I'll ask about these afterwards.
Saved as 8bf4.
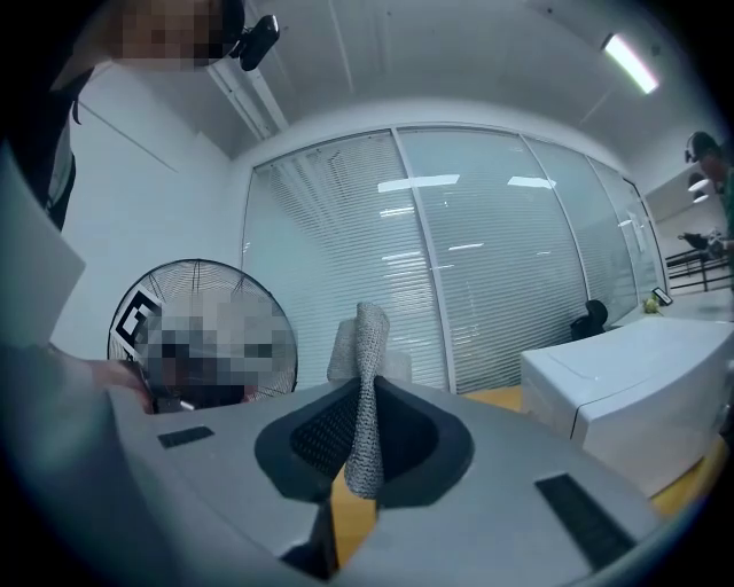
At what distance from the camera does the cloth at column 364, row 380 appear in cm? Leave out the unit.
9.7
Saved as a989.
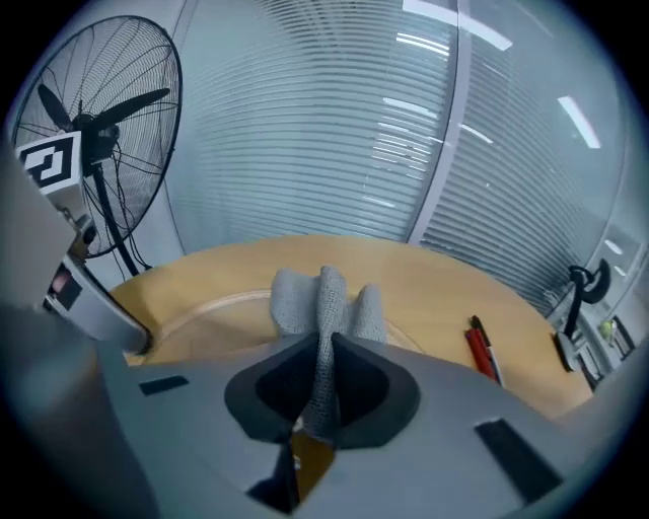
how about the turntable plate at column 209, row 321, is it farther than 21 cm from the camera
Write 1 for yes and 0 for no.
0
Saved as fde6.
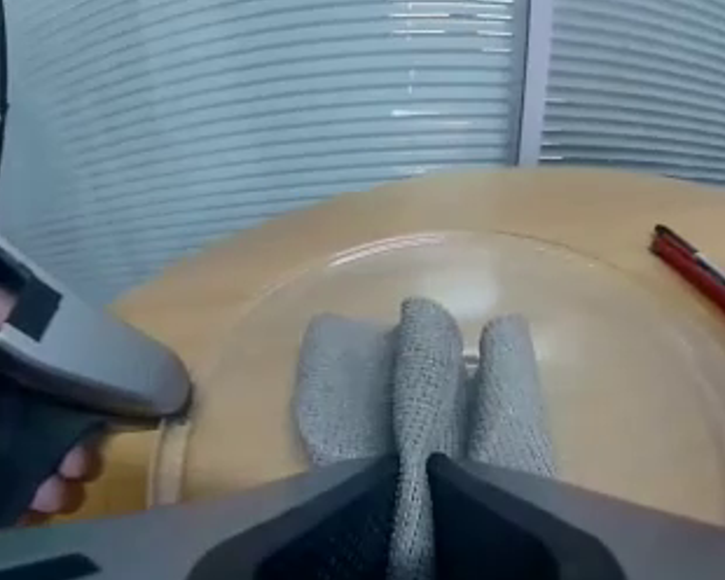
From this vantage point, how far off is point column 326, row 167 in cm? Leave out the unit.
52.1
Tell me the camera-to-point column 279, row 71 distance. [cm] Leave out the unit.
44.1
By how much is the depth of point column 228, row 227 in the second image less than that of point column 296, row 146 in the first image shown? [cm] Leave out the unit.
40.9
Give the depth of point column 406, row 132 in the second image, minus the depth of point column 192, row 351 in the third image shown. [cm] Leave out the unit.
8.7
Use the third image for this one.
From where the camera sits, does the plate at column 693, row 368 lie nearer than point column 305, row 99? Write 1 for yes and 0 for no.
1
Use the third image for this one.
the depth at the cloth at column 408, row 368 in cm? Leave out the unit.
11.0
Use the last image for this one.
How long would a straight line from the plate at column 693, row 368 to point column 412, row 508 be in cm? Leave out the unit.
15.0
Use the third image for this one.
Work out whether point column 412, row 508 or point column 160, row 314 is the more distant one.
point column 160, row 314
